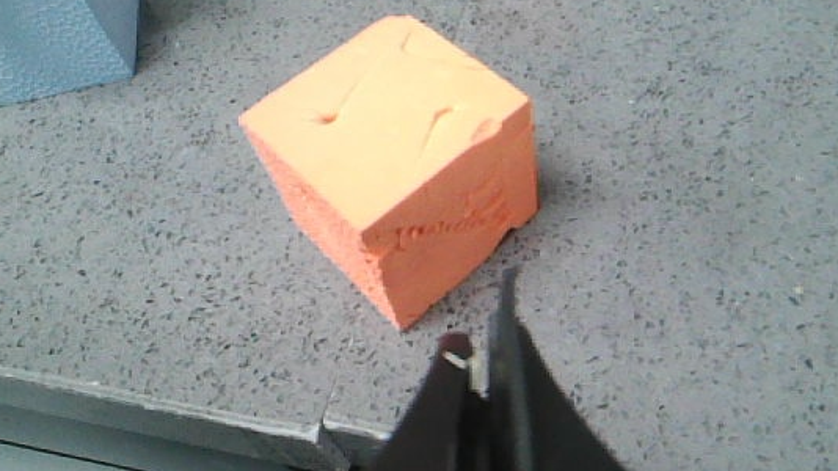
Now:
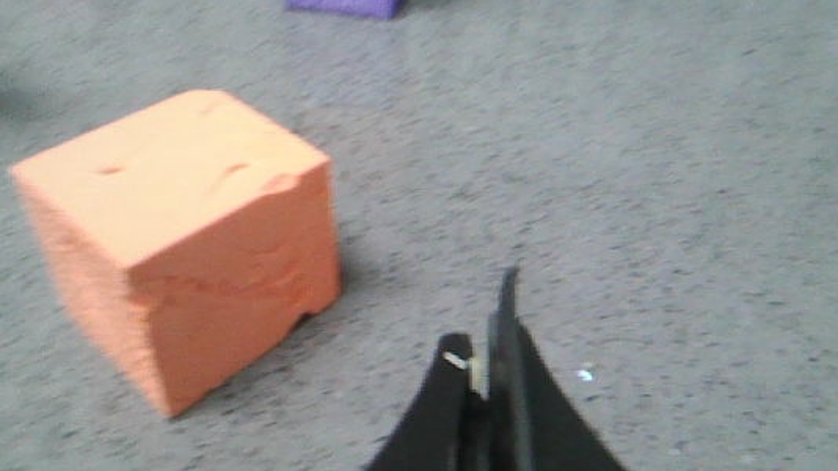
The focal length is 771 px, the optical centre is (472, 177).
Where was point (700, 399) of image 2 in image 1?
out of view
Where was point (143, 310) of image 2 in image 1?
[376, 258]
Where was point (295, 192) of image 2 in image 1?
[500, 136]
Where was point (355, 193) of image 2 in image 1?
[543, 93]
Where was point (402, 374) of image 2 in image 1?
[606, 295]
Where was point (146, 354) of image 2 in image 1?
[381, 288]
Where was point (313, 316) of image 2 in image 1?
[515, 231]
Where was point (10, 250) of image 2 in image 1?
[234, 161]
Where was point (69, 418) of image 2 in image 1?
[318, 326]
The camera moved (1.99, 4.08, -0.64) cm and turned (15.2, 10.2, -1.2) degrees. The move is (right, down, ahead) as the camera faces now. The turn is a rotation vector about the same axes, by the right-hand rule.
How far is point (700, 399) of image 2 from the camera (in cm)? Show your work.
Same point in image 1: out of view, so can't triangulate
Depth by eye ~ 23.4 cm
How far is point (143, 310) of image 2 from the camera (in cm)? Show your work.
Same point in image 1: (376, 258)
Lens distortion: small
Corrected for the turn = (376, 258) rotated by (-15.2, -10.2, 1.2) degrees = (215, 481)
Parallax in y = 481 - 310 = 171 px
Pixels from centre = 481 - 177 = 304 px
Depth = (focal length * move down - pixels from centre * move ahead) / parallax = (771 * 4.08 - 304 * (-0.64)) / 171 = (3145.68 - (-194.56)) / 171 = 3340.24 / 171 = 19.5 cm
